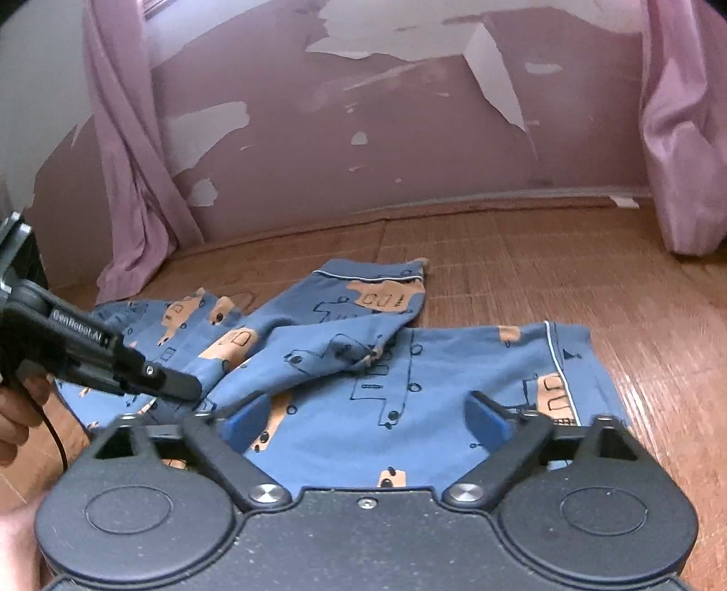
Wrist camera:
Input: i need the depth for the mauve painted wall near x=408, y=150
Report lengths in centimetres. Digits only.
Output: 52.2
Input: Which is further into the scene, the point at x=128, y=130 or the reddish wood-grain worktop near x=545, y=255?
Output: point at x=128, y=130
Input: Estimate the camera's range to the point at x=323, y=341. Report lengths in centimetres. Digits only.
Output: 24.2
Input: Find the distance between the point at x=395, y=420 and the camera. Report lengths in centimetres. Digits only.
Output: 19.8
